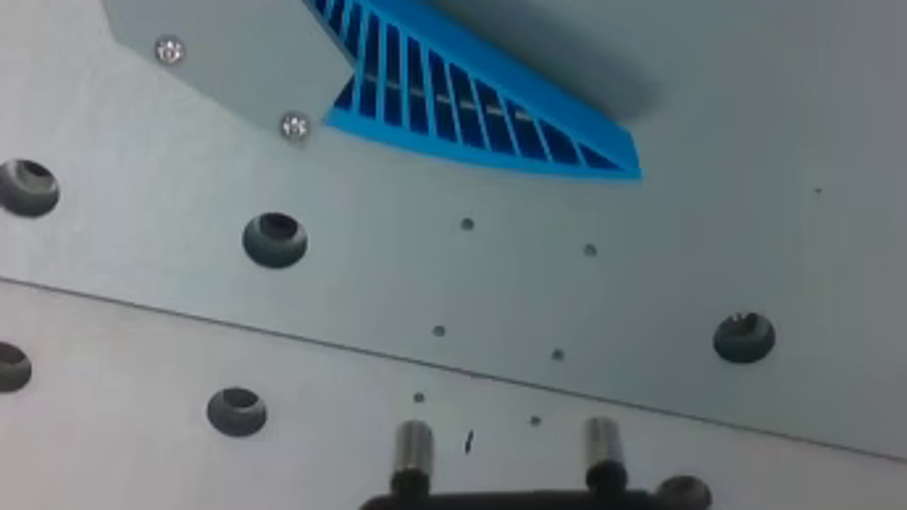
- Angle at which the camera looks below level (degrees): 62 degrees
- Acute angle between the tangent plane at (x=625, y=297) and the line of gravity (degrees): 90 degrees
